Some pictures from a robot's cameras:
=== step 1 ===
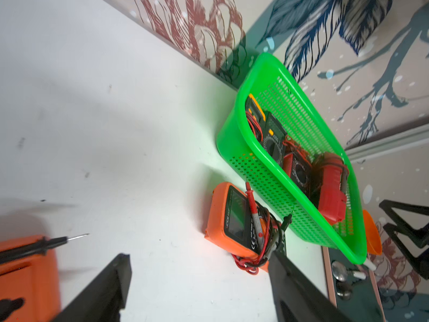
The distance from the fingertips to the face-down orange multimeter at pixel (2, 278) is 0.13 m.
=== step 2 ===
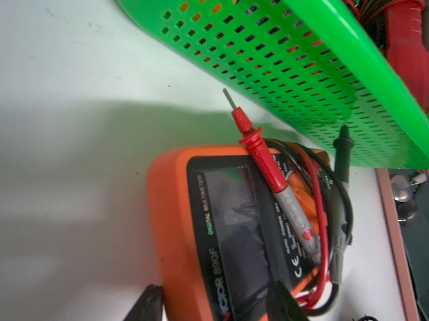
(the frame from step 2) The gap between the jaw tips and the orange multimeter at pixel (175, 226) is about 0.03 m.
